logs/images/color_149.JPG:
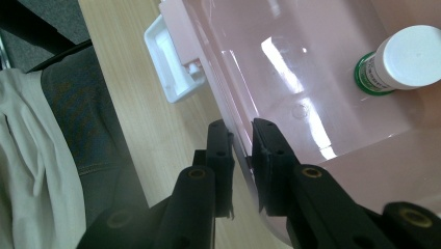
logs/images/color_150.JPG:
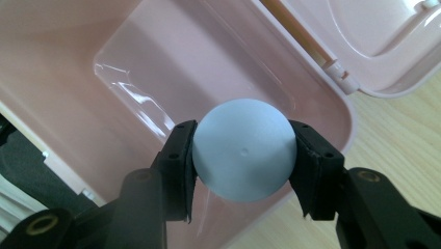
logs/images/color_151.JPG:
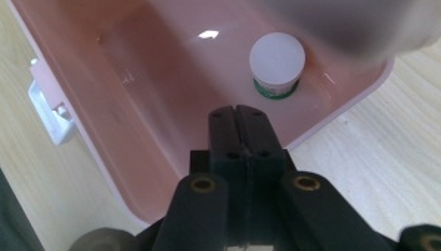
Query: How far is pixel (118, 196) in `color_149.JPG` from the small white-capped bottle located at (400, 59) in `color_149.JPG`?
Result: Roughly 36.4 centimeters.
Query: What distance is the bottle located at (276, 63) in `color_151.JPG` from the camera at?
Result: 23.3 centimeters from the camera.
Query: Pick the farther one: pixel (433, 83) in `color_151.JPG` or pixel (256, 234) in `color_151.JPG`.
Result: Pixel (433, 83) in `color_151.JPG` is deeper.
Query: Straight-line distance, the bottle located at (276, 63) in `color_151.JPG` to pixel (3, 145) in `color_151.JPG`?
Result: 28.0 centimeters
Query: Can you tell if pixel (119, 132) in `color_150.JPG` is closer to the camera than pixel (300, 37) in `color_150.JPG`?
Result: no
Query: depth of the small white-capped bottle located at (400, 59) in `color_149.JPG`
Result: The camera is 14.8 centimeters from the small white-capped bottle located at (400, 59) in `color_149.JPG`.
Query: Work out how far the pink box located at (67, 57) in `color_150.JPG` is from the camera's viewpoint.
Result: Looks like 21.8 centimeters.
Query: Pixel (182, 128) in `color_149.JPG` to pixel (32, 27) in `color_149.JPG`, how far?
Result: Estimated: 38.4 centimeters.
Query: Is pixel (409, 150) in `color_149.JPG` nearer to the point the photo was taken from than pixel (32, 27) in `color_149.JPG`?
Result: yes
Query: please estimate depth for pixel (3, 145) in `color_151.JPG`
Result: Close to 31.4 centimeters.
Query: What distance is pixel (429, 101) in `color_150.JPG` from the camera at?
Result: 23.8 centimeters from the camera.
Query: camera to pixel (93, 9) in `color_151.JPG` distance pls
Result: It's roughly 28.1 centimeters from the lens.
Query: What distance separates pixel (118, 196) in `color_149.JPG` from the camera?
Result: Roughly 33.8 centimeters from the viewpoint.
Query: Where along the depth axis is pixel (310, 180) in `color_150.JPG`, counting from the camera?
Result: Looks like 7.7 centimeters.
